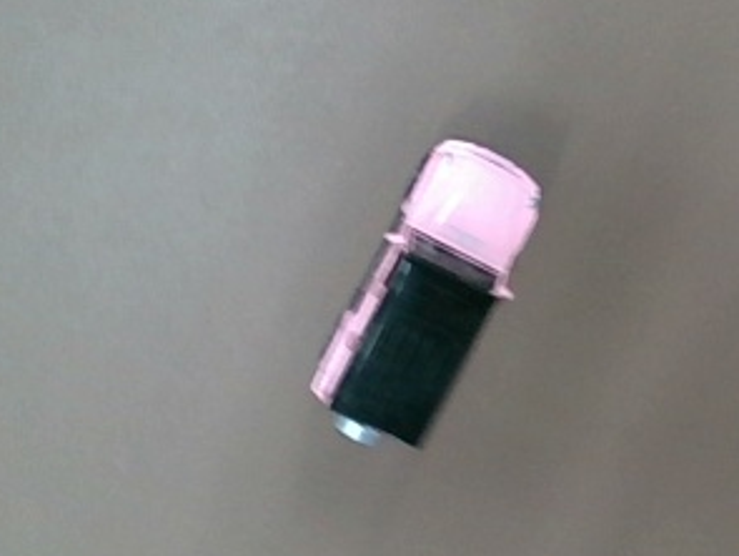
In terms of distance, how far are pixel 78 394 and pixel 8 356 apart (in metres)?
0.032

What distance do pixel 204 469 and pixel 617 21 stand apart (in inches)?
10.48

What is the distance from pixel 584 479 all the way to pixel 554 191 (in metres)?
0.136

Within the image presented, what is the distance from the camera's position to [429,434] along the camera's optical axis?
1.442ft

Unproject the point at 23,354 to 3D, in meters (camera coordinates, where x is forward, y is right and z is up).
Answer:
(0.428, -0.142, -0.032)

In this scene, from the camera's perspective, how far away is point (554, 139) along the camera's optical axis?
0.421 meters

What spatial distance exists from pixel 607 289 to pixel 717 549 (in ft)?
0.472

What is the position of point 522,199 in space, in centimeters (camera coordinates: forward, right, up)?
(40.4, 6.4, 3.3)

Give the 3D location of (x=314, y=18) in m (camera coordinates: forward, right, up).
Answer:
(0.411, -0.021, 0.106)

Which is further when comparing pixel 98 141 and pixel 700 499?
pixel 700 499

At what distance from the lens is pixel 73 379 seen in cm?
43.0

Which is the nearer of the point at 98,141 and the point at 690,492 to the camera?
the point at 98,141

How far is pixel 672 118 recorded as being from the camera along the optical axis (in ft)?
1.381

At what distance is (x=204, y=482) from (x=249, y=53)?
0.608 ft

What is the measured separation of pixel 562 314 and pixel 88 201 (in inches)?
8.14

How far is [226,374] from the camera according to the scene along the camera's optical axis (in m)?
0.432

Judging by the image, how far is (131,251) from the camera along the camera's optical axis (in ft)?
1.388

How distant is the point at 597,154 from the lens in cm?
42.2

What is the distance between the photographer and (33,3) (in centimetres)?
40.7

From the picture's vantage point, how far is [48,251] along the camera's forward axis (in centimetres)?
42.2

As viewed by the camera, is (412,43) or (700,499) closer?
(412,43)
